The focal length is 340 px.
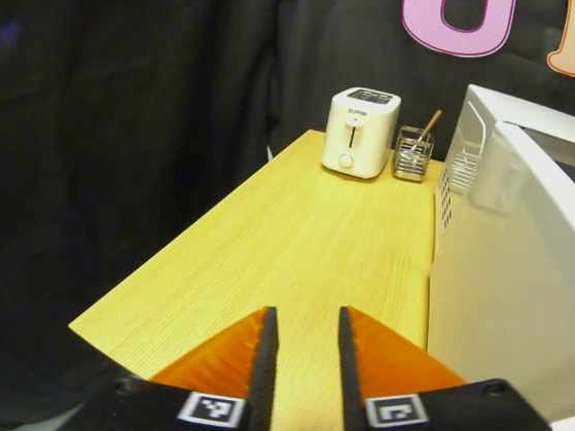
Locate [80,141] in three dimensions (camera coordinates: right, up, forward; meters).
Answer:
(-0.318, 0.113, 0.418)

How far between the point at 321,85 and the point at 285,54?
0.445ft

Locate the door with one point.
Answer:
(550, 286)

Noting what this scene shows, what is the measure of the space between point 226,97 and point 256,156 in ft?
0.787

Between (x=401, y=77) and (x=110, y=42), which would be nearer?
(x=110, y=42)

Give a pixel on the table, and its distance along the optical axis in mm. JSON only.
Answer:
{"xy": [292, 234], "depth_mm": 462}

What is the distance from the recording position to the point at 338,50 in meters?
0.721

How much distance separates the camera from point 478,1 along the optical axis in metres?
0.497

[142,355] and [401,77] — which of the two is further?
[401,77]

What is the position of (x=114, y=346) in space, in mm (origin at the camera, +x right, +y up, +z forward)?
(-168, -151, 266)

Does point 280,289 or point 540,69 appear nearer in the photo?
point 280,289

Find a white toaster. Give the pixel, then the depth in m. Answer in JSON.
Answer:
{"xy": [360, 133], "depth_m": 0.567}

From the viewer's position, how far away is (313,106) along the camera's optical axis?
0.821 m

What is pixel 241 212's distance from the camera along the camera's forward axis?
0.488m

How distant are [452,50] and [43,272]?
3.207ft

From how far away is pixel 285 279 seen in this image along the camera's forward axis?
0.385 metres

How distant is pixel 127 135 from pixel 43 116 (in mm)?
165

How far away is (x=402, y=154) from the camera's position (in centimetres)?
63.8

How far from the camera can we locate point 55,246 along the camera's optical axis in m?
0.433

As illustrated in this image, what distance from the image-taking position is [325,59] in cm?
74.3
